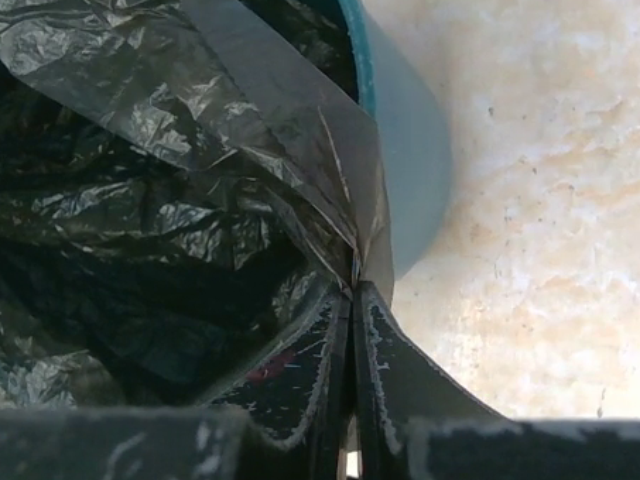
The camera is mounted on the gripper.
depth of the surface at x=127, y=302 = 28.5 cm
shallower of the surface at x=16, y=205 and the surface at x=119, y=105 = the surface at x=119, y=105
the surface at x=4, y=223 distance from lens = 29.1 cm
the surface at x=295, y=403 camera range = 7.7 cm
